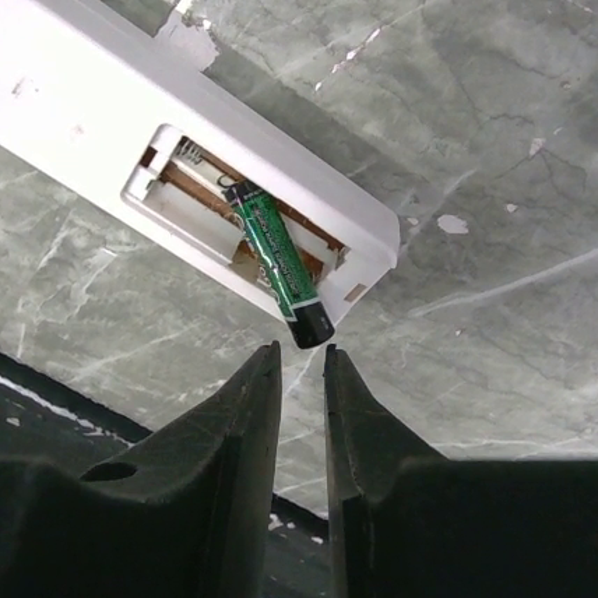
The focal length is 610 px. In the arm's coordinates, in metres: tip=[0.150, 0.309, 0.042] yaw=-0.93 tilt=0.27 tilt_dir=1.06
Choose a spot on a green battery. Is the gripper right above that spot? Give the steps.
Green battery: pixel (253, 204)
Going straight down, the gripper lands at: (317, 280)
Offset right in the picture ~ -0.010 m
Offset up in the picture ~ 0.036 m
Picture right, in the arm's axes = (cos(yaw), sin(yaw)) = (cos(-0.93), sin(-0.93)) = (0.598, -0.802)
Picture up, in the arm's axes = (-sin(yaw), cos(yaw)) = (0.802, 0.598)
Move = offset right * picture right + offset up * picture up = -0.010 * (0.598, -0.802) + 0.036 * (0.802, 0.598) = (0.023, 0.030) m
New position = tip + move = (0.150, 0.309) + (0.023, 0.030) = (0.173, 0.339) m
Length of the move = sqrt(0.023**2 + 0.030**2) = 0.038 m
Lined up (within 0.02 m)? 0.038 >= 0.02, so no
